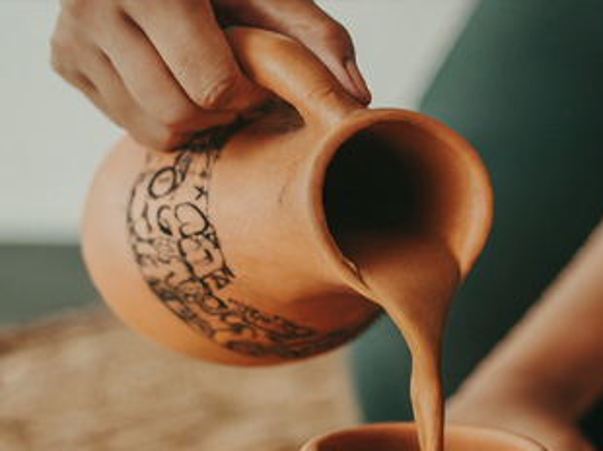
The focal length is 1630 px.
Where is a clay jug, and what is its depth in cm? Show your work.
Location: (277, 214)
Edge pixels: (94, 280), (471, 148)
Size in pixels = √((471 - 94)² + (280 - 148)²) = 399 px
True size ≈ 13.6 cm
Depth = focal length · true size / size in pixels = 1630 · 13.6 / 399 = 55.6 cm
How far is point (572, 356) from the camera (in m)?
0.73
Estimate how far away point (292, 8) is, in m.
0.54
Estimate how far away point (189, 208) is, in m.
0.55
